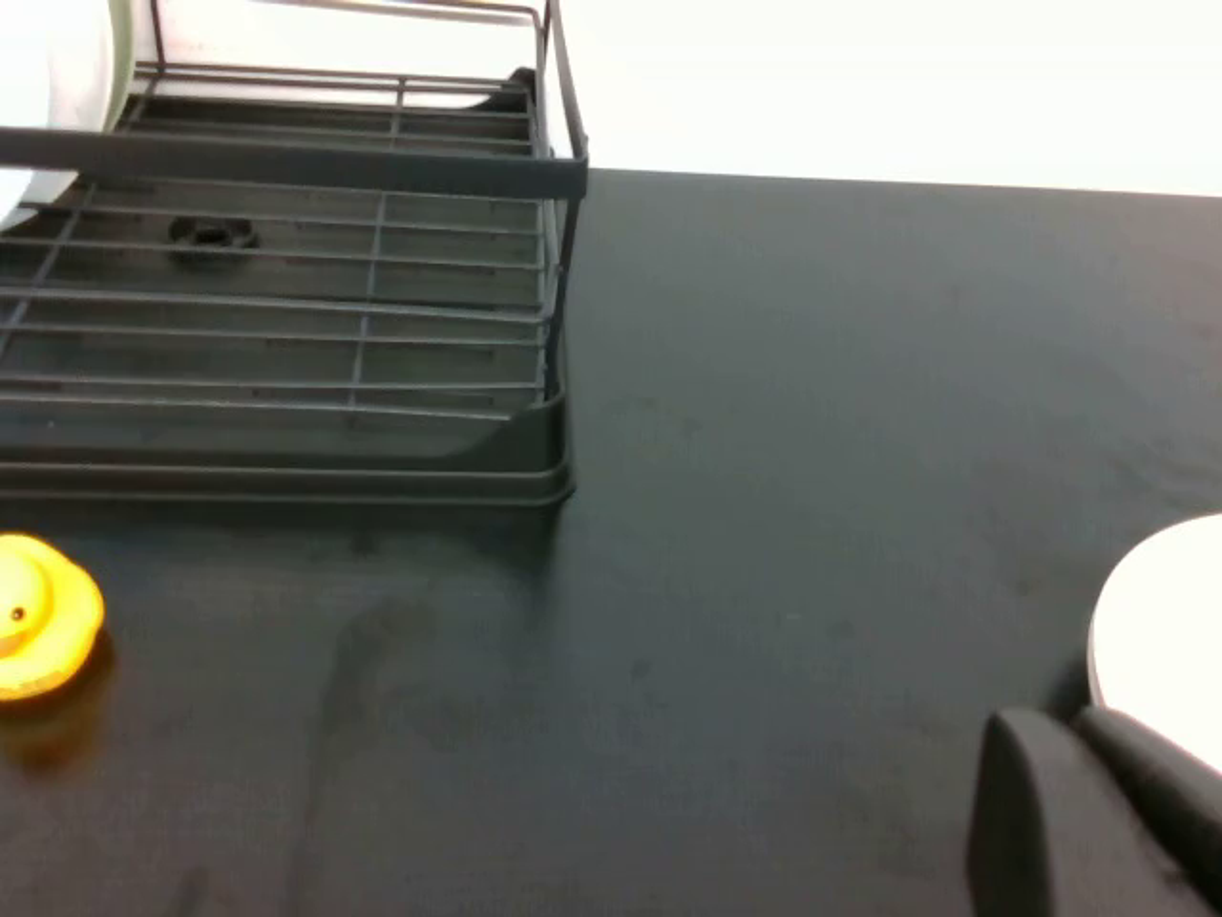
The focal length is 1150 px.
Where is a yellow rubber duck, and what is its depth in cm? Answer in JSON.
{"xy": [52, 606], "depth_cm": 34.1}
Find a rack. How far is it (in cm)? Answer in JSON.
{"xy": [291, 291], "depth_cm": 49.3}
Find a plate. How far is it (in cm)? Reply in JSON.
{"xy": [73, 94], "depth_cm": 45.3}
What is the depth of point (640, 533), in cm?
41.9
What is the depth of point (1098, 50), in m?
0.64
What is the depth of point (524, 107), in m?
0.63
